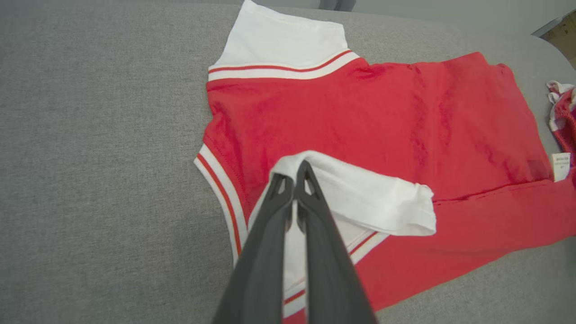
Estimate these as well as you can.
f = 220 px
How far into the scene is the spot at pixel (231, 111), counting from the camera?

Its depth is about 171 millimeters.

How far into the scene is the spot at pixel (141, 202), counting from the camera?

Its depth is about 142 millimeters.

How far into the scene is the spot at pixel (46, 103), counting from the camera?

Its depth is about 150 millimeters.

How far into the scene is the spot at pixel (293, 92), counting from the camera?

Its depth is about 195 millimeters.

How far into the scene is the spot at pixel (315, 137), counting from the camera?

Its depth is about 187 millimeters.

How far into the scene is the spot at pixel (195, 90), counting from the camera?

Its depth is about 183 millimeters.

